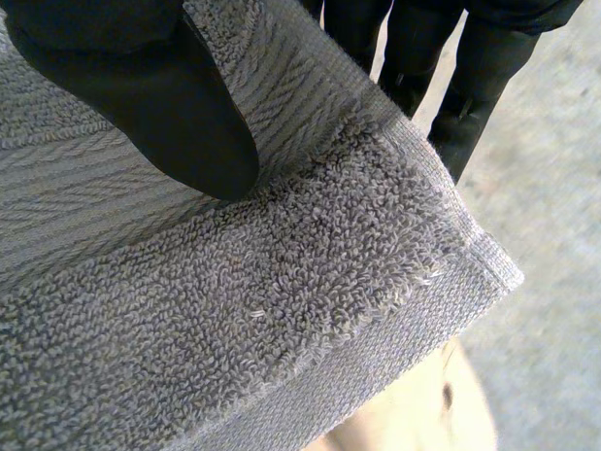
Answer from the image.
Camera-wise, pixel (513, 400) or pixel (597, 179), which is closer? -> pixel (597, 179)
How far off is pixel (513, 400) from pixel (595, 110)? Answer in centimetres. No need to be exact. Number only. -> 43
Measured from the camera, is pixel (562, 81) farther than pixel (472, 187)? -> no
Would you say pixel (532, 416) or pixel (595, 110) is farther from the camera? -> pixel (532, 416)
What's the z-distance of pixel (565, 417) from the camera? Answer in centimetres. No need to be exact. Number only. -> 55
